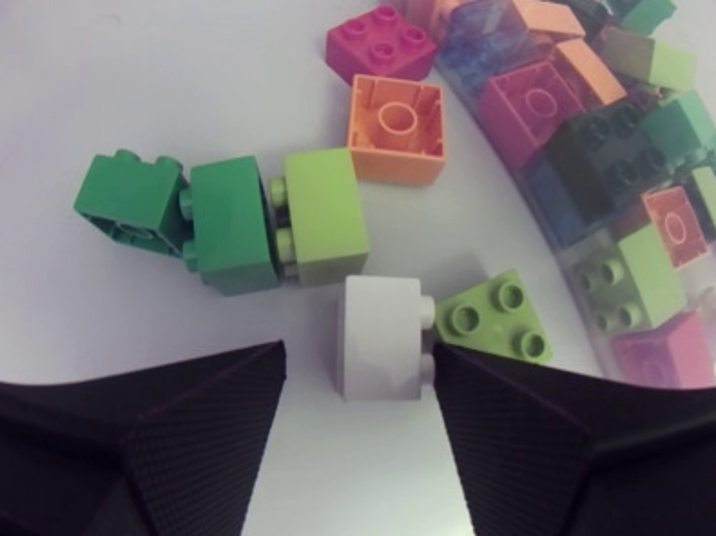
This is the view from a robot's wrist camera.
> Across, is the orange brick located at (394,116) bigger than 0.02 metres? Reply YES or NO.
YES
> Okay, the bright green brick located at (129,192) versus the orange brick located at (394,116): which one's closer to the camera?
bright green brick
